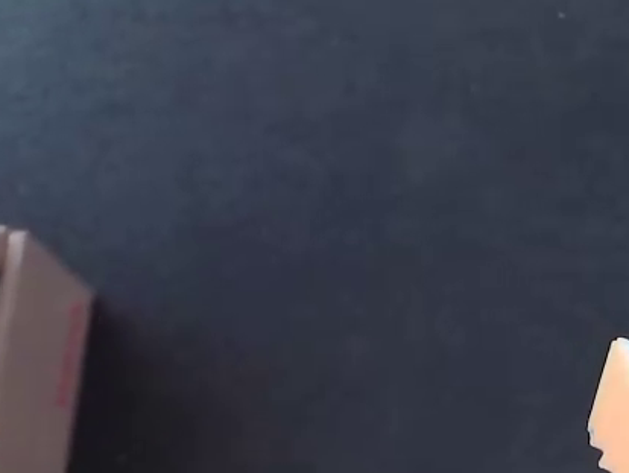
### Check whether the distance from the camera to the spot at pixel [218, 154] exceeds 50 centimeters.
no

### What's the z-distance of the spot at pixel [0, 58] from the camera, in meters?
Maybe 0.409 meters.

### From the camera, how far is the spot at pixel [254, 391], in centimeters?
It's roughly 34.6 centimeters from the lens.

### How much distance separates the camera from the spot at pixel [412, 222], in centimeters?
Approximately 36.7 centimeters.

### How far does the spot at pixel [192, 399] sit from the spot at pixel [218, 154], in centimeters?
My estimate is 11.3 centimeters.

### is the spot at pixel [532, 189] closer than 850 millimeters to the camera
yes

